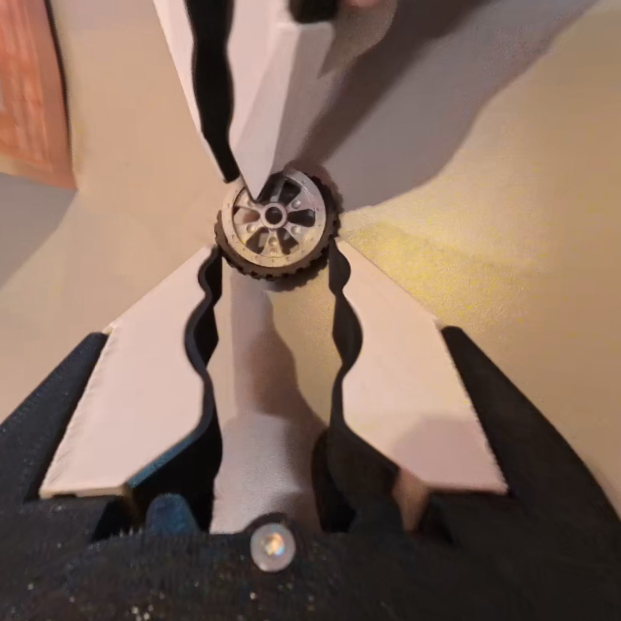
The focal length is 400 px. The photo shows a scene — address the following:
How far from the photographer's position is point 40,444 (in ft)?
0.216

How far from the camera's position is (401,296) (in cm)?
10.6

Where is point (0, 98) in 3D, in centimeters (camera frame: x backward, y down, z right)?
(-17.6, -10.3, -15.0)

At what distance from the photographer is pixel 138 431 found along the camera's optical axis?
69mm

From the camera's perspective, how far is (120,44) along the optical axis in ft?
0.669

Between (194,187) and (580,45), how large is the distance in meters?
0.153

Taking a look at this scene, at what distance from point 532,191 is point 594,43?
5.4 cm

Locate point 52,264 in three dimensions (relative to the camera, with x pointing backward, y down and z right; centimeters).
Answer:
(-19.9, -2.5, -13.6)

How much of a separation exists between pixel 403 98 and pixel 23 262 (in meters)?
0.206

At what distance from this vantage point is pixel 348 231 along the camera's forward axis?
0.504ft

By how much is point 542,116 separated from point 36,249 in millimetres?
237

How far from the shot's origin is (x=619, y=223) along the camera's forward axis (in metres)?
0.128

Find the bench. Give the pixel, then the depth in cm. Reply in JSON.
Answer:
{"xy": [528, 276], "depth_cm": 13.4}

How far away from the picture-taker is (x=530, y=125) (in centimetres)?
13.9

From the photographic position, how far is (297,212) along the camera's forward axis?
5.90 inches
